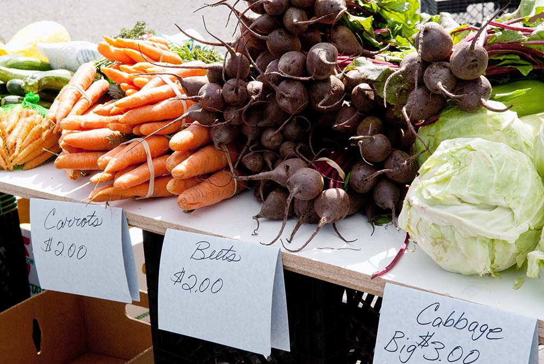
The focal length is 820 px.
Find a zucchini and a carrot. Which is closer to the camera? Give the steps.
Zucchini: pixel (45, 81), depth ≈ 198.2 cm
Carrot: pixel (134, 191), depth ≈ 153.6 cm
Compare the depths: 153.6 < 198.2
Closer to the camera: carrot
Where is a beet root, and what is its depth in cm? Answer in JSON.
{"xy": [328, 211], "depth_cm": 135.6}
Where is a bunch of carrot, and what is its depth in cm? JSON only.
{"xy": [199, 169], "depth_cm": 151.8}
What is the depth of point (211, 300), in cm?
137.3
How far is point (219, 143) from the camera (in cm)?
152.1
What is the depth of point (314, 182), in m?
1.37
